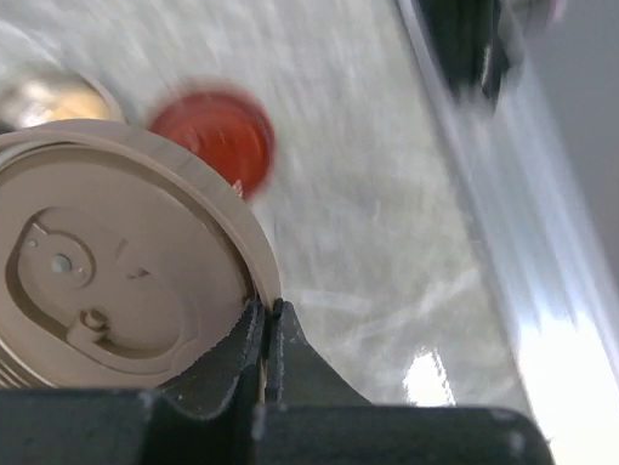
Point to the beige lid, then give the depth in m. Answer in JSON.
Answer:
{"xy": [87, 253], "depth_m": 0.147}

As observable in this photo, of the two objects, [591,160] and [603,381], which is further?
[591,160]

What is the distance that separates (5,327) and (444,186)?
355 mm

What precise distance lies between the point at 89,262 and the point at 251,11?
0.380 meters

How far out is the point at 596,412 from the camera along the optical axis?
1.266ft

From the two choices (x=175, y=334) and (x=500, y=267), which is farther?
(x=500, y=267)

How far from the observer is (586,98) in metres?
0.446

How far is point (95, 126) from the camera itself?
128mm

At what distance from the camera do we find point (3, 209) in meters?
0.142

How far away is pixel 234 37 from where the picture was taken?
451 millimetres

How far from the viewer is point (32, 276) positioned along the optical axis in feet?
0.510

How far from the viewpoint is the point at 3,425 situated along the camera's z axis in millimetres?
31

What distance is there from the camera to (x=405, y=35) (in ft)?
1.497

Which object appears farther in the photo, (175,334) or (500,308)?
(500,308)

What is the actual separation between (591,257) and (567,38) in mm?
209

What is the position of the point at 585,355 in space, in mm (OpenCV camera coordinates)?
(230, 102, 396)

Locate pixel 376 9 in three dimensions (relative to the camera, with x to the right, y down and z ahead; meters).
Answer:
(0.064, -0.212, 0.462)

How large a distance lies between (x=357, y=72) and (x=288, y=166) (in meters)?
0.112
